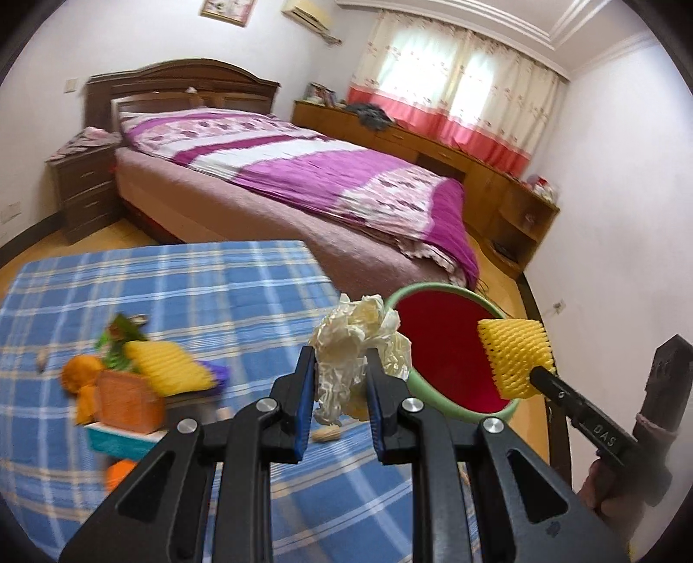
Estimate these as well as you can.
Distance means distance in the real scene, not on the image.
Give me the direct distance from the spot at (548, 140) to the spot at (507, 256).
Answer:
1.68 m
What is the depth value of the spot at (483, 255)?
Answer:
2.33 m
How much distance separates the camera from the spot at (469, 109)?
Answer:
2.39 m
What depth does the camera see the spot at (461, 73) at?
Answer:
2.15 m
what depth is the spot at (515, 256) at
Answer:
2.24 m
Compute the depth of the spot at (519, 175) in camera coordinates.
Answer:
2.50 m
Could you estimate how far the spot at (548, 140) is from the camera?
Answer:
2.09 m
the depth at the spot at (507, 256)?
Answer:
2.24 m
